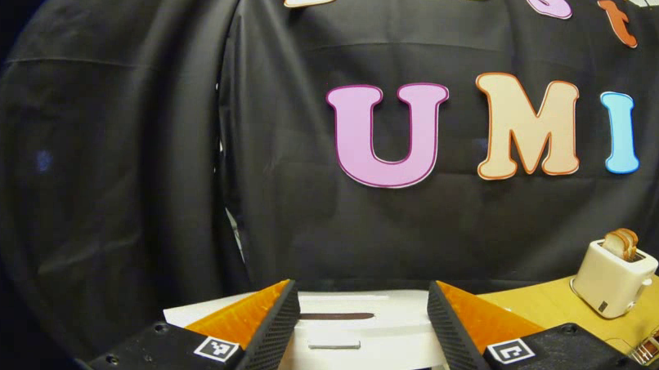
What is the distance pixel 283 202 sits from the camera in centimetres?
66.0

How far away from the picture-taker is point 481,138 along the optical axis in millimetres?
541

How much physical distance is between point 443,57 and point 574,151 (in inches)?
18.41

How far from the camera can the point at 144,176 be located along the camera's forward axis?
0.435 meters

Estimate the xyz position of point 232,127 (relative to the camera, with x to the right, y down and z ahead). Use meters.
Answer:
(-0.255, -0.166, 0.630)

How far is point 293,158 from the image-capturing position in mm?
656

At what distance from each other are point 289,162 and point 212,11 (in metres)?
0.552

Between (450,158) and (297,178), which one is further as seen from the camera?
(297,178)

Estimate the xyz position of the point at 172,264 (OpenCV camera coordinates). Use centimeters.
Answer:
(-36.9, 20.7, 49.8)

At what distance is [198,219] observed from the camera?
22.14 inches

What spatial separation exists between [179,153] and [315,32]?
51.0cm

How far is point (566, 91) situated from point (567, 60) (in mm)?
116

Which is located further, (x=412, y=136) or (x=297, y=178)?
(x=297, y=178)

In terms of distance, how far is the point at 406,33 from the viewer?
548 millimetres

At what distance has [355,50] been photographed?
23.69 inches

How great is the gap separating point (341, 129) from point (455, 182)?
0.328 meters

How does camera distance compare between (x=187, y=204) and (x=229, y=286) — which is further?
(x=229, y=286)

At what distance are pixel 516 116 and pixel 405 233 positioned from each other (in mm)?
446

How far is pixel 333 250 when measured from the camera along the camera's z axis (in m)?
0.682

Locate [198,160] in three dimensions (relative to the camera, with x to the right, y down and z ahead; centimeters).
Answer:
(-31.5, -6.2, 56.6)

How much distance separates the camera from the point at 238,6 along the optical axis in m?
0.585
